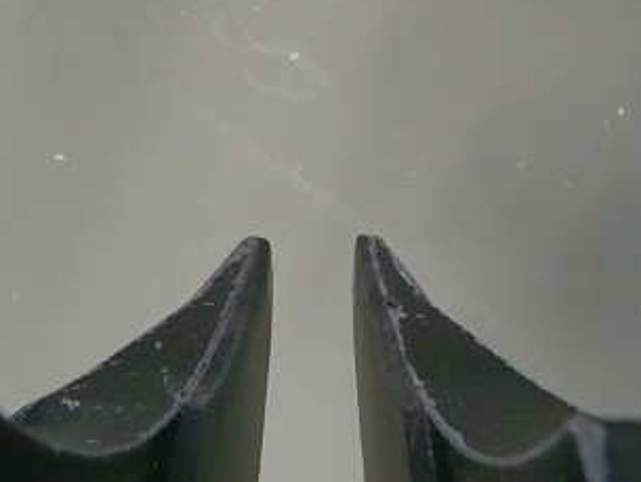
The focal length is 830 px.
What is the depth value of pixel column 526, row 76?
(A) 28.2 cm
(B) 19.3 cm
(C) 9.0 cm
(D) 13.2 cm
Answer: (B) 19.3 cm
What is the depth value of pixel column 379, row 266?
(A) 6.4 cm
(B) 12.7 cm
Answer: (B) 12.7 cm
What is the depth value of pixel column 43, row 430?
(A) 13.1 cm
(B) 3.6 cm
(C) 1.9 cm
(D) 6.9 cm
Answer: (D) 6.9 cm
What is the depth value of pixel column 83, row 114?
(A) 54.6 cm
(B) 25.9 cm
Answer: (B) 25.9 cm
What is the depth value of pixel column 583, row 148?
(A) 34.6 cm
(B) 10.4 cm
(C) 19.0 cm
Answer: (C) 19.0 cm
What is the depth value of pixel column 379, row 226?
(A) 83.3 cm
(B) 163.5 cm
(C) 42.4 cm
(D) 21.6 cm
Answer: (D) 21.6 cm
